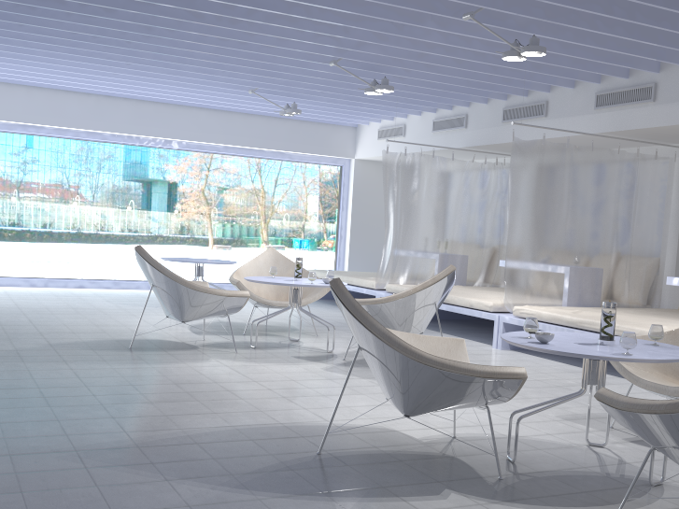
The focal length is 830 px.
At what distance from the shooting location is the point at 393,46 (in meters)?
6.72

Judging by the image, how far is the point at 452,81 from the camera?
8.22 meters

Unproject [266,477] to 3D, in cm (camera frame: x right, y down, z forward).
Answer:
(-28, 85, 314)

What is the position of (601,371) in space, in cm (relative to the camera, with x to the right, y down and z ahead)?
(113, 51, 355)

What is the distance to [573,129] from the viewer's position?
7984 millimetres

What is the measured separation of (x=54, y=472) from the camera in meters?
3.06

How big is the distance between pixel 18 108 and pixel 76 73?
150 cm

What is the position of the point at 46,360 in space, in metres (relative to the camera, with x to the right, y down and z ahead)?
(-1.90, 0.68, 5.38)

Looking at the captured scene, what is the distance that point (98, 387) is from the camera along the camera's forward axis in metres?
4.62

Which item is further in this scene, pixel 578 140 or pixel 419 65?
pixel 578 140

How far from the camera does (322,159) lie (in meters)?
12.1

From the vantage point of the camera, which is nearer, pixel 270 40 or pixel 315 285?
pixel 315 285

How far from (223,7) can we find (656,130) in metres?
3.86

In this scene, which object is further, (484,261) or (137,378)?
(484,261)

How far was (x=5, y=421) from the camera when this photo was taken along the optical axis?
3748 millimetres

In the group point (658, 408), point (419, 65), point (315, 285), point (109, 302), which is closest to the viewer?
point (658, 408)

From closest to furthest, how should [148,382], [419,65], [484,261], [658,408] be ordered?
1. [658,408]
2. [148,382]
3. [419,65]
4. [484,261]

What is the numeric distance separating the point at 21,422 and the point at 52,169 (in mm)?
8896

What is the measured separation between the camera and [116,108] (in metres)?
10.6

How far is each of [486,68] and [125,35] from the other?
3174mm

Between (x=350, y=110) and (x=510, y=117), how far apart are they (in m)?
2.36

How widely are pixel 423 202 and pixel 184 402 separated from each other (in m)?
5.52

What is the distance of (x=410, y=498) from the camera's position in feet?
9.80
